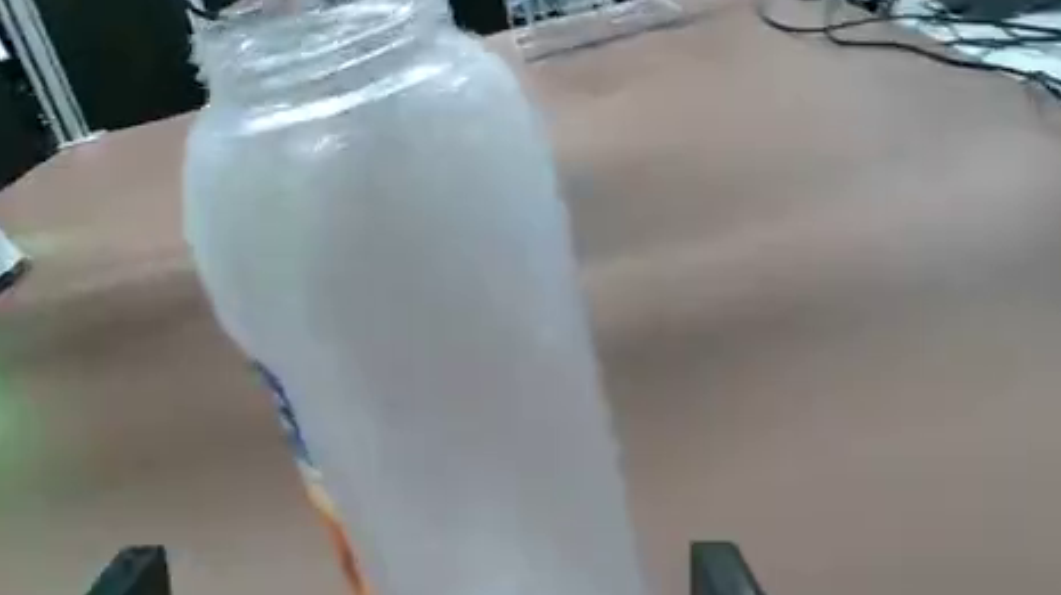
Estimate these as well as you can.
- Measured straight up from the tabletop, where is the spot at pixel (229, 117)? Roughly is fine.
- About 226 mm.
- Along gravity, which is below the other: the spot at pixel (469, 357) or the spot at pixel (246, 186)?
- The spot at pixel (469, 357).
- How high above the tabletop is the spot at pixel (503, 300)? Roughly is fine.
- About 175 mm.
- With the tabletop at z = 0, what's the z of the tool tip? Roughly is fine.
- About 154 mm.
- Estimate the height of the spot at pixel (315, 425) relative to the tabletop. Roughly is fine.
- About 157 mm.
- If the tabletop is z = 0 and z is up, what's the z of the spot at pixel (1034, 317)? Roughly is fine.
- About 0 mm.
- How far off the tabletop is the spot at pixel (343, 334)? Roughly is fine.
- About 180 mm.
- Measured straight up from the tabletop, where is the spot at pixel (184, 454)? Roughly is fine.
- About 0 mm.
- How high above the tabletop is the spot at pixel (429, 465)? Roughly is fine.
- About 143 mm.
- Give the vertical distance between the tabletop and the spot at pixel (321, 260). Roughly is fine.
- About 197 mm.
